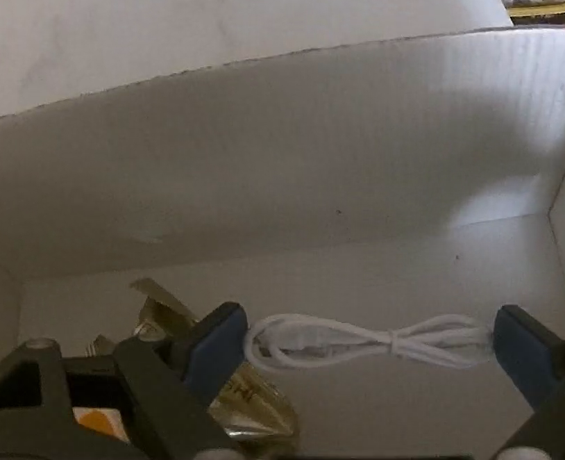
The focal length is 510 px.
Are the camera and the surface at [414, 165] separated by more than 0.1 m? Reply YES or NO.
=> YES
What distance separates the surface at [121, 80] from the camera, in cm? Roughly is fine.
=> 32
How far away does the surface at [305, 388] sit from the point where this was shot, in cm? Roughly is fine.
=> 20
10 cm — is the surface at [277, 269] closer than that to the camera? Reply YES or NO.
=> NO
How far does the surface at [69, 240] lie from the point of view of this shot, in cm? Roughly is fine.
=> 22
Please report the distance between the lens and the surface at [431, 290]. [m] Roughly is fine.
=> 0.21
